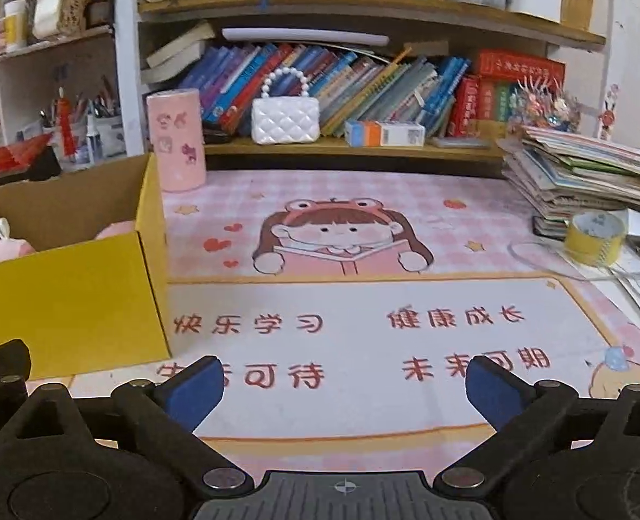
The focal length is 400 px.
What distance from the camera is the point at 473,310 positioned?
0.372 metres

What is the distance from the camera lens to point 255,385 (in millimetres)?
293

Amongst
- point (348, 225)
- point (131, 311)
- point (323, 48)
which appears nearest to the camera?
point (131, 311)

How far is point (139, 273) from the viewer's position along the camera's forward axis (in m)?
0.266

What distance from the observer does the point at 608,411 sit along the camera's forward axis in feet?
0.221

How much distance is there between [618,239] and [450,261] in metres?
0.237

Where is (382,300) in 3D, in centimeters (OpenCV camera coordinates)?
(6.0, 3.9, 38.6)

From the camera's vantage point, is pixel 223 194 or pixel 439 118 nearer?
pixel 223 194

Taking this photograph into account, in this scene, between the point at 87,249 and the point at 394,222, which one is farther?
the point at 394,222

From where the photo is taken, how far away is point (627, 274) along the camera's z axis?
1.330ft

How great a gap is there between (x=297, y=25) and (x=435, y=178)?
39.8 cm

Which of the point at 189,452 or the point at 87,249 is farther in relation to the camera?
the point at 87,249

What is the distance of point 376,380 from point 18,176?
2.469 feet

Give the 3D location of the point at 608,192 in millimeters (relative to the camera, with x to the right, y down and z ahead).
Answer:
(431, -104, 492)

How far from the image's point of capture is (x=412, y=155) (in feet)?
2.378

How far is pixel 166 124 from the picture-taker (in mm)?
570

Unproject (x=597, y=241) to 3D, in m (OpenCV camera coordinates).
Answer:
(0.346, -0.024, 0.421)

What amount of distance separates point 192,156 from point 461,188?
450 millimetres

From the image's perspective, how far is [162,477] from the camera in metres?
0.054

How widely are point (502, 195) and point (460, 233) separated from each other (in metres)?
0.199

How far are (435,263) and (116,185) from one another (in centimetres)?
37.5

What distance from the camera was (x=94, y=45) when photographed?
2.778 feet

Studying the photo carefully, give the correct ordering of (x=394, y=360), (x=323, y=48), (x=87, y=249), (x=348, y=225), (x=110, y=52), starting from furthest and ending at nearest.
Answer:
(x=110, y=52), (x=323, y=48), (x=348, y=225), (x=394, y=360), (x=87, y=249)
